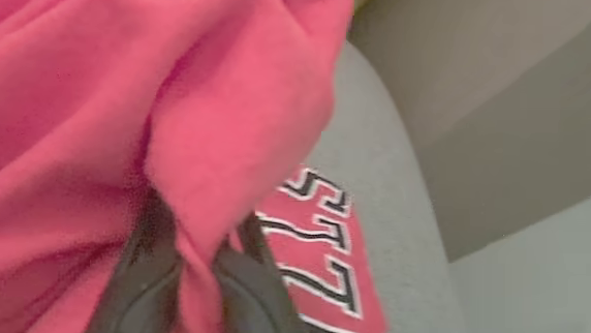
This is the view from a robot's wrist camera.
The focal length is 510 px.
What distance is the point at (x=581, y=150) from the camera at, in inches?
20.4 in
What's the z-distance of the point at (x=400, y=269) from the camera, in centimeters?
36.6 cm
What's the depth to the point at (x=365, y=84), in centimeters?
48.7 cm
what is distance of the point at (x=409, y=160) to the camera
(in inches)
17.9 in
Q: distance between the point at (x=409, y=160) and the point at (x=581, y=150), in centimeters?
17.4 cm
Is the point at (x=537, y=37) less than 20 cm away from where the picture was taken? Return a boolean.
false
